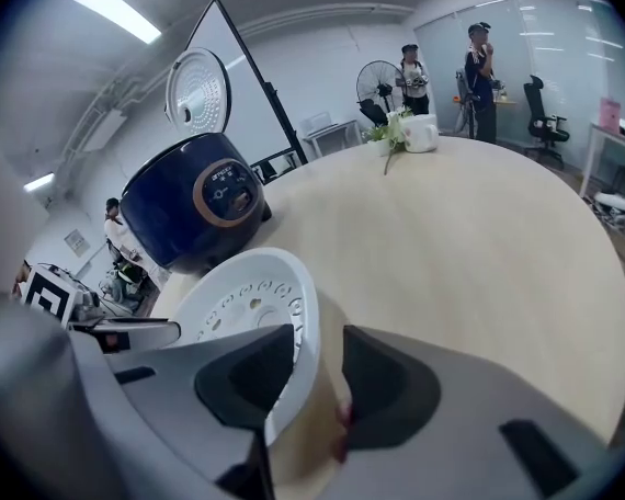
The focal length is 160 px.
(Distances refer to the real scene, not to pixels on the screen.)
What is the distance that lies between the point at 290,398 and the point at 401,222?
211 mm

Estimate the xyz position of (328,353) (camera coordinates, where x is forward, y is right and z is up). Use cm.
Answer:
(12.0, 1.2, -8.3)

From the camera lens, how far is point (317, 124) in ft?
7.165

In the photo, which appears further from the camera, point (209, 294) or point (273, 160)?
point (273, 160)

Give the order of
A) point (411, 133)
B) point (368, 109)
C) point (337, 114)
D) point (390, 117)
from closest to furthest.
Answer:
point (411, 133), point (390, 117), point (368, 109), point (337, 114)

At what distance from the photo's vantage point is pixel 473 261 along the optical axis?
11.4cm

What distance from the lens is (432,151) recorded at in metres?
0.316

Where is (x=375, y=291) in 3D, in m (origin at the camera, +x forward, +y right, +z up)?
(0.143, 0.057, -0.038)

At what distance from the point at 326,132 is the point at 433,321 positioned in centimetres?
286.4

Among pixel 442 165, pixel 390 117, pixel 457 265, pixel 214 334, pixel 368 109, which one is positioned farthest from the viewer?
pixel 368 109

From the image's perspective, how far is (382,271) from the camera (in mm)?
154

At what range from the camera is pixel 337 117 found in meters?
2.467

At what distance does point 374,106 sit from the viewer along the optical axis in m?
2.075

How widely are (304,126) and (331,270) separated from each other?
9.320 ft

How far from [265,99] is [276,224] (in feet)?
9.958

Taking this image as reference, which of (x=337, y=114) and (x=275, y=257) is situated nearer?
(x=275, y=257)

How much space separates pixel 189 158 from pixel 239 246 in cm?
17.4

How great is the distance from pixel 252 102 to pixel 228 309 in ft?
10.582

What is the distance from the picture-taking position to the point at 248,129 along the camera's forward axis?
2296 millimetres

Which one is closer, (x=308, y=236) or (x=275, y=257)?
(x=275, y=257)

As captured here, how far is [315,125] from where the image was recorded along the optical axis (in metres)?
2.191

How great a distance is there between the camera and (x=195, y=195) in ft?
0.684

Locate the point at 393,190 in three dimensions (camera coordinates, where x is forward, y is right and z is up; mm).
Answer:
(258, 139, 104)
